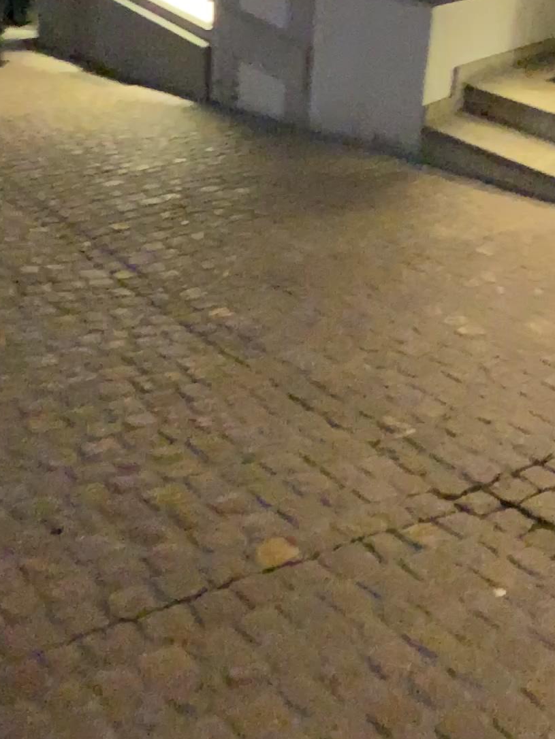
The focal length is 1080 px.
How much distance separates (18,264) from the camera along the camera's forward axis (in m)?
4.04

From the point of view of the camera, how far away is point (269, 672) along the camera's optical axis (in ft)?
6.17

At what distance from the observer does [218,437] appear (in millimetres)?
2761

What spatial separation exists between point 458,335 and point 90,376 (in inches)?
44.7

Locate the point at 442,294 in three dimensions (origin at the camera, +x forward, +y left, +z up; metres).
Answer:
(3.68, -0.56, 0.25)

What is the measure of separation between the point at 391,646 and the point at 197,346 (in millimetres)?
1549

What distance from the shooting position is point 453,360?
10.5ft

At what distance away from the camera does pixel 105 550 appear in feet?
7.38

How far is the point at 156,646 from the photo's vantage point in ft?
6.37

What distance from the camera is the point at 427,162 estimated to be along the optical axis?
4.99 meters

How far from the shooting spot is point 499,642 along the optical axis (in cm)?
200

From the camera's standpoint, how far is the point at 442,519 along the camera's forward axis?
2409 mm

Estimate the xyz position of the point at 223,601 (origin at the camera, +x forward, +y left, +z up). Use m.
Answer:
(2.08, 0.11, -0.45)

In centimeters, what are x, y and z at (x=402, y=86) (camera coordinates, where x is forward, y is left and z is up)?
(501, -57, 130)
